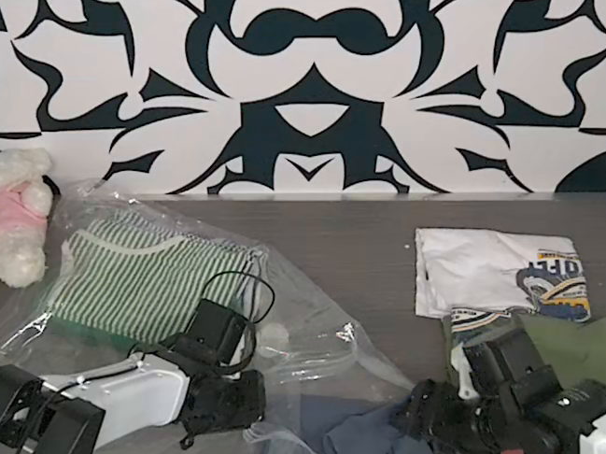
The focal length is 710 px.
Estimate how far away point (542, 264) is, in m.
1.108
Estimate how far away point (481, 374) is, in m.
0.701
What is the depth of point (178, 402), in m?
0.685
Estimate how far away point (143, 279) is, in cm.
106.9
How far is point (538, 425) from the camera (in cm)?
62.3
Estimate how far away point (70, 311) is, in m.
1.027
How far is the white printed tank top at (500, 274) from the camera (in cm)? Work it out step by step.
Edge pixels: (415, 269), (586, 279)
True size ~ 25.8 cm
Size in the image = sqrt((586 - 415)**2 + (279 - 269)**2) = 171 px
Distance from the camera = focal length * true size / size in the image = 710 * 25.8 / 171 = 107.1 cm
